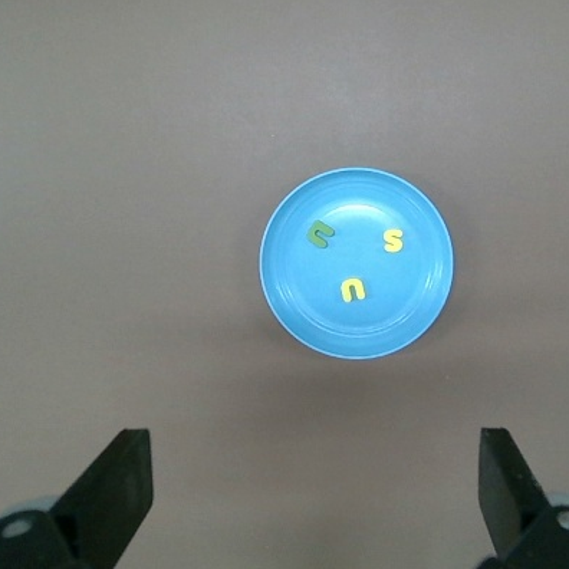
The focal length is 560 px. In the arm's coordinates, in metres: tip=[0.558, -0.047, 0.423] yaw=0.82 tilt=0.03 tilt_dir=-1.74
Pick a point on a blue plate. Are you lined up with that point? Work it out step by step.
Blue plate: pixel (355, 259)
Where the gripper would land: (352, 248)
Offset right in the image ≈ 0.002 m
Offset up in the image ≈ -0.011 m
Image right, in the arm's axes = (cos(yaw), sin(yaw)) = (cos(0.82), sin(0.82)) = (0.682, 0.731)
Image up, in the arm's axes = (-sin(yaw), cos(yaw)) = (-0.731, 0.682)
Move = offset right × image right + offset up × image up = 0.002 × (0.682, 0.731) + (-0.011) × (-0.731, 0.682) = (0.009, -0.006) m
Target = tip + move = (0.558, -0.047) + (0.009, -0.006) = (0.567, -0.053) m
Distance to move = √(0.009² + (-0.006)²) = 0.011 m
Lined up (within 0.02 m)? 0.011 < 0.02, so yes
